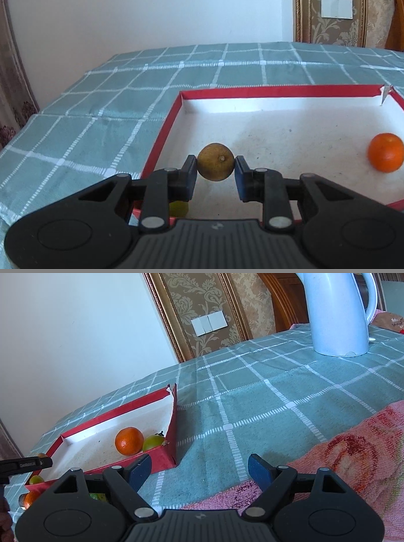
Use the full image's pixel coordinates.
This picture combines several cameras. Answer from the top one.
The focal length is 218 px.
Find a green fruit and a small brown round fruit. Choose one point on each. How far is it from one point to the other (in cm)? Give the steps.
Green fruit: at (179, 209), depth ~ 14.8 cm
Small brown round fruit: at (215, 162), depth ~ 13.4 cm
Offset in the image plane ~ 5.0 cm
Depth offset = 14.8 - 13.4 = 1.4 cm
Total distance = sqrt(offset in the image plane**2 + depth offset**2) = sqrt(5.0**2 + 1.4**2) = 5.2 cm
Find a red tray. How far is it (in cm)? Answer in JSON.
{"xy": [281, 91], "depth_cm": 27.6}
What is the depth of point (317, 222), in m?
0.056
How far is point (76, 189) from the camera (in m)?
0.188
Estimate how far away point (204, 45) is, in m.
0.596
